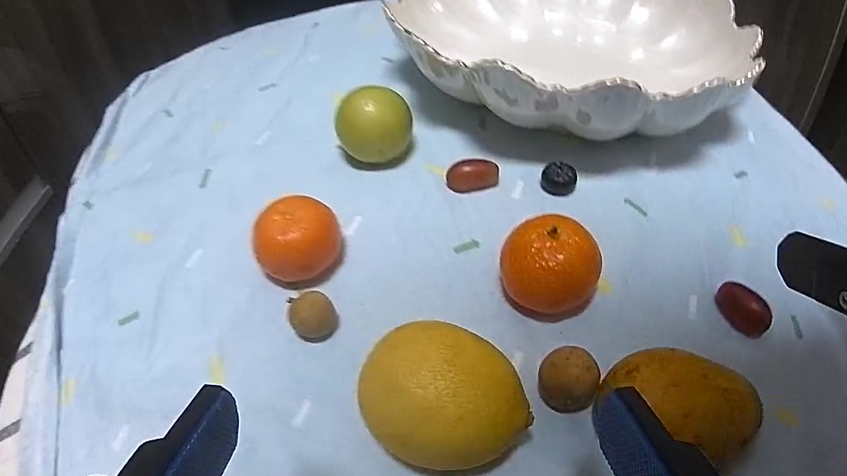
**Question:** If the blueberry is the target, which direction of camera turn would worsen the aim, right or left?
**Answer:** left

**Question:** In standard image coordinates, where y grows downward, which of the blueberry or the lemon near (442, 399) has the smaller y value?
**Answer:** the blueberry

